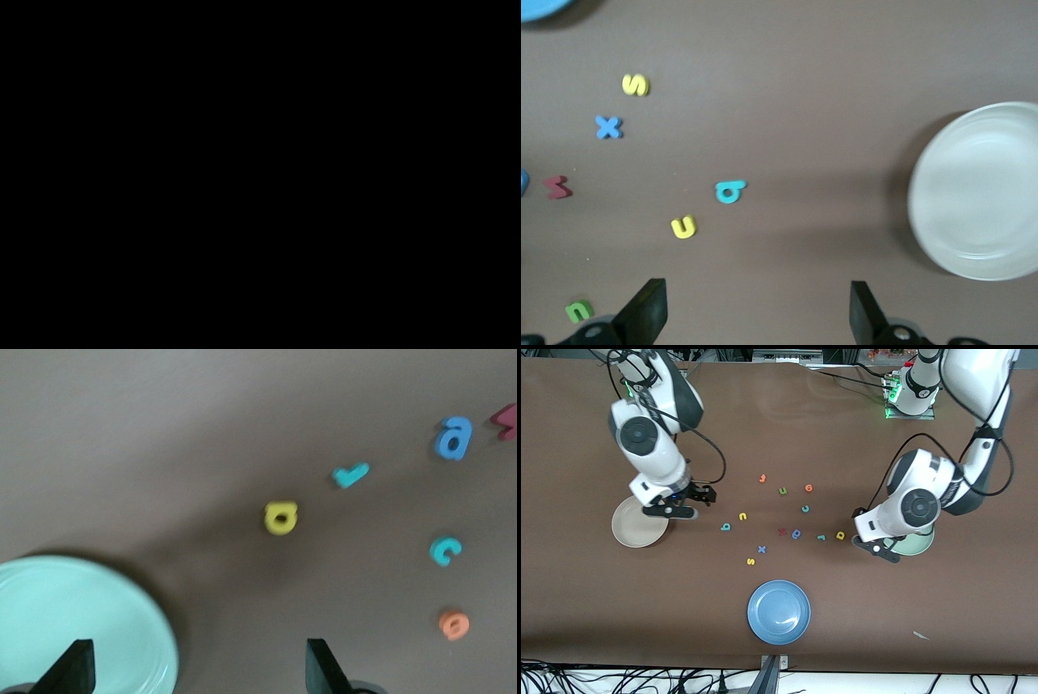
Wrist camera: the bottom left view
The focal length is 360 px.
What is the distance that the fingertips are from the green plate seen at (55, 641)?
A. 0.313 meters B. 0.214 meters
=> B
